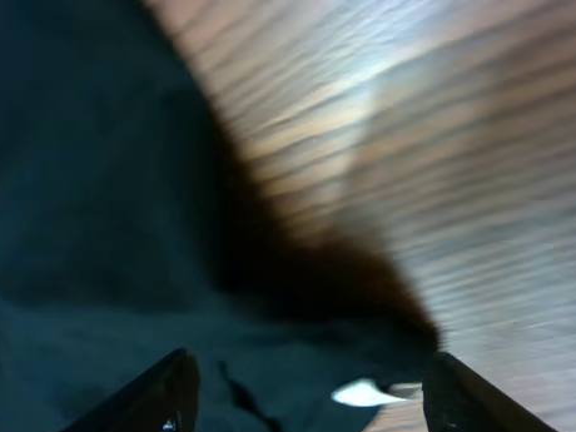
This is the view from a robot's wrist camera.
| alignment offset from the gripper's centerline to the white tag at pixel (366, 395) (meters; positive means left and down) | (-0.03, 0.09) |
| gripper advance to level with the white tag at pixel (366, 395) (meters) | 0.08 |
